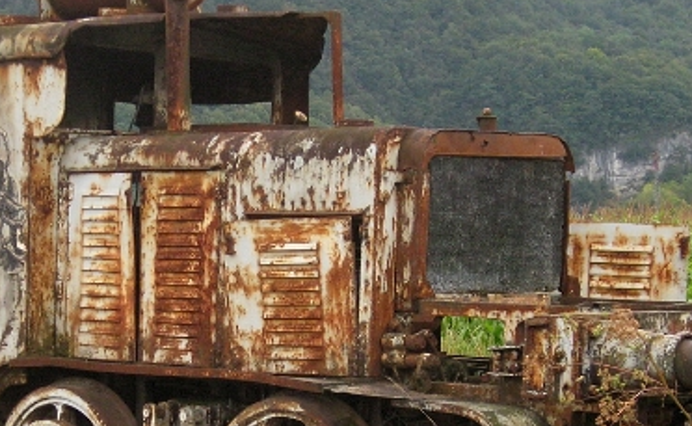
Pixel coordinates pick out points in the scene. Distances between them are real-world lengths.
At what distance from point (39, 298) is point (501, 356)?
8.21ft

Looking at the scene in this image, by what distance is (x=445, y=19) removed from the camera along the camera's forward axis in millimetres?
51071

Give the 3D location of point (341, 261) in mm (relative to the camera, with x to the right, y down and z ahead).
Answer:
(-20, 210, 6506)

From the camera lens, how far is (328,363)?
6.52 m

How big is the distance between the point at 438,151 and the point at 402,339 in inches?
32.5

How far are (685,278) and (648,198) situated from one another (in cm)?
1416

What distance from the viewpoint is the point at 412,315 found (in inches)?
253

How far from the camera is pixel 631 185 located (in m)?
38.3

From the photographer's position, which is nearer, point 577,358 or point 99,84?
point 577,358

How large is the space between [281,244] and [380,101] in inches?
1310

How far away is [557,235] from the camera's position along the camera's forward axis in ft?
24.1

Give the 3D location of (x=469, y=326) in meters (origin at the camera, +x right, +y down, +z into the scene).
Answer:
(1.09, 1.00, 13.25)

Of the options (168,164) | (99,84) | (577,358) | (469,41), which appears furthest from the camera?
(469,41)

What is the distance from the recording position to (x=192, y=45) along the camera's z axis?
8037 mm

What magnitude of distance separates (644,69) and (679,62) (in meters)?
8.88

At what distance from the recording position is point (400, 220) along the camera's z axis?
647cm

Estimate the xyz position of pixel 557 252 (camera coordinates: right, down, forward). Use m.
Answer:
(1.03, 0.19, 7.37)

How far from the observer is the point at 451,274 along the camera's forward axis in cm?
672

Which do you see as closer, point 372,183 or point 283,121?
point 372,183

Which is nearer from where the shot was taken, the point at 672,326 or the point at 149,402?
the point at 672,326

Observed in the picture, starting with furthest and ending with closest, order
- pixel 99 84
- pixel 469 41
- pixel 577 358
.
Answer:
pixel 469 41 → pixel 99 84 → pixel 577 358

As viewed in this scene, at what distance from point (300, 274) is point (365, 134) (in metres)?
0.67

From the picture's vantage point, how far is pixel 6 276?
24.7 feet
